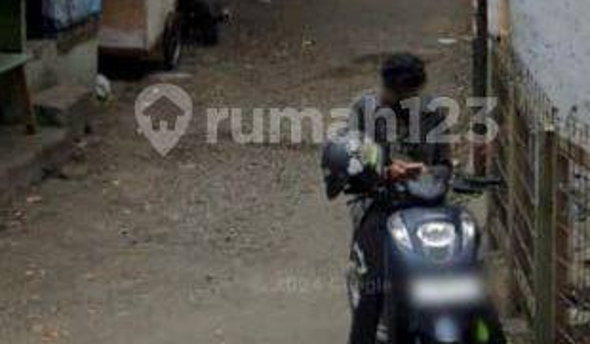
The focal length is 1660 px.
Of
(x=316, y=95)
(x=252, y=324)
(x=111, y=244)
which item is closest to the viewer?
(x=252, y=324)

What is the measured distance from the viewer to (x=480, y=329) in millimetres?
7133

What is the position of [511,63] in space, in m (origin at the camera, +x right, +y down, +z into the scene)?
(1.14, -0.57, 8.73)

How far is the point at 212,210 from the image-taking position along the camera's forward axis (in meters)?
11.9

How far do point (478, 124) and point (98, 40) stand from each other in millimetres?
6657

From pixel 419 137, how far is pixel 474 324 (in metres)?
0.87

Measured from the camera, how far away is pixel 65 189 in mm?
12525

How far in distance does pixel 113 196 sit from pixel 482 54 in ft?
9.75

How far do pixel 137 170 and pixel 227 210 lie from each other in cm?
154

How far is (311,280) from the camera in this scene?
10017mm

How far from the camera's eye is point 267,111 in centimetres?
1535

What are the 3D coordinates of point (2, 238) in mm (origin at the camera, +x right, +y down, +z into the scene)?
(-1933, 440, 11029)

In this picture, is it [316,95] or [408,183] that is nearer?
[408,183]

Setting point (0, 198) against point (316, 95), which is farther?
point (316, 95)

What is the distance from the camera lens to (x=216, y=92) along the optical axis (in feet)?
53.2

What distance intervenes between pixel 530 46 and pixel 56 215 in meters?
3.58

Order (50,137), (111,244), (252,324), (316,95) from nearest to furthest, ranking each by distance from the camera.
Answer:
(252,324)
(111,244)
(50,137)
(316,95)

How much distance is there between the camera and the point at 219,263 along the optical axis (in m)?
10.4

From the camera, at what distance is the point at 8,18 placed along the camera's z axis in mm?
13693

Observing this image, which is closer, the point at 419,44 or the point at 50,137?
the point at 50,137

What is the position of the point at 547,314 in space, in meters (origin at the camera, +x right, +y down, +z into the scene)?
(1.11, 0.63, 7.33)

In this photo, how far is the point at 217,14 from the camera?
18.7m

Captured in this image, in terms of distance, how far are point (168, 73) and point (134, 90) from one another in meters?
0.86
